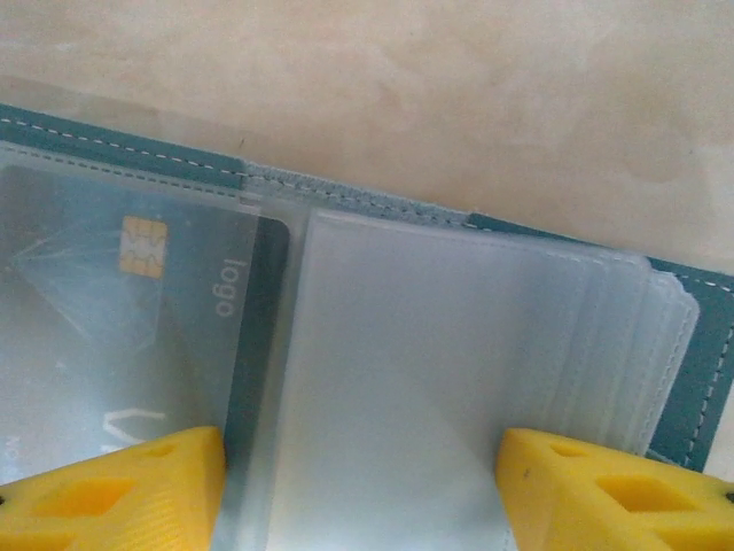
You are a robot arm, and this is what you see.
From the camera's point of view, is point (x=93, y=57) more than 50 mm away? yes
Compare the depth of point (x=587, y=475) and point (x=141, y=113); which is closer to the camera? point (x=587, y=475)
Guess how far point (x=627, y=471) is from the lens. Roughly is fine. 71 mm
how far away is point (x=526, y=468) from the camera in this shot
Roughly is fine. 82 mm
depth of point (x=535, y=285)
Roughly is fine. 82 mm
I need the actual distance from point (x=526, y=468) to point (x=93, y=57), not the on-screen one. Roughly is fine. 115 mm
